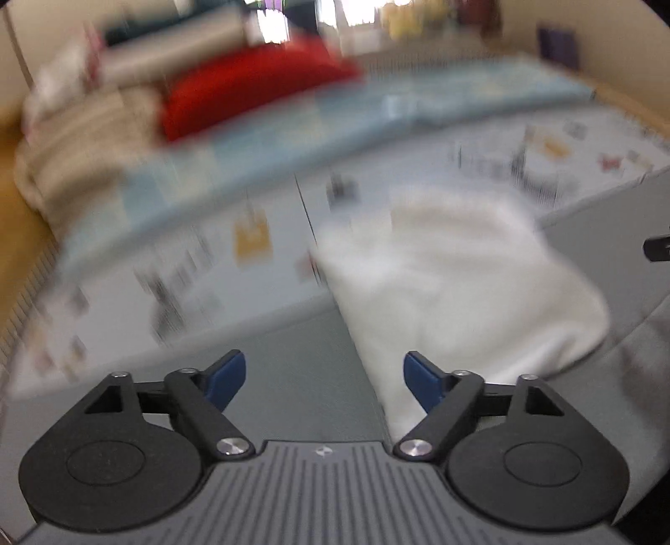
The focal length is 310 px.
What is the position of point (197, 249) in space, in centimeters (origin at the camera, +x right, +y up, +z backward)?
(-22.7, 5.3, -50.7)

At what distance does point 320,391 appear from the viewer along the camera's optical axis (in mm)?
285

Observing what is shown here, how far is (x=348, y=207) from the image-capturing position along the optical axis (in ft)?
1.549

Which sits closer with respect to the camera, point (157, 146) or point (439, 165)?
point (439, 165)

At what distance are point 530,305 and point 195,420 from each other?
0.878 ft

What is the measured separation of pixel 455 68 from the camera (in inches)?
30.96

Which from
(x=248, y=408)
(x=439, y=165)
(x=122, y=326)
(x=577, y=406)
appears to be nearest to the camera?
(x=577, y=406)

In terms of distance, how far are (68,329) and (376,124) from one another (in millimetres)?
791

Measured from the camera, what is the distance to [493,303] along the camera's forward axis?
0.246 meters

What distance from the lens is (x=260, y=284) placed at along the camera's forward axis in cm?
40.6

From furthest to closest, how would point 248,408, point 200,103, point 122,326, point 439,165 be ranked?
point 200,103 → point 439,165 → point 122,326 → point 248,408

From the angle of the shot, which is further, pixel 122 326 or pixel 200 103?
pixel 200 103

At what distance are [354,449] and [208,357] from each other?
12.85 inches

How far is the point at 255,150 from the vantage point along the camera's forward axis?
26.65 inches

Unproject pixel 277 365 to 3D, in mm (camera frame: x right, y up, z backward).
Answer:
(-54, -89, -317)

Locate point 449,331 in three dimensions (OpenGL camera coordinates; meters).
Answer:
(0.100, -0.043, -0.245)

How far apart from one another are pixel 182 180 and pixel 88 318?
386 mm

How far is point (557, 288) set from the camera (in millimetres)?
235

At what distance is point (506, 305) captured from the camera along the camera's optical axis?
9.47 inches

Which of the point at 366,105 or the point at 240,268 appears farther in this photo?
the point at 366,105

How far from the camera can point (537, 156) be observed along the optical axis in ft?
1.497

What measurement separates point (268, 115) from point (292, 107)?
6.4 centimetres

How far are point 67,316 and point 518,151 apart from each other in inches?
38.34
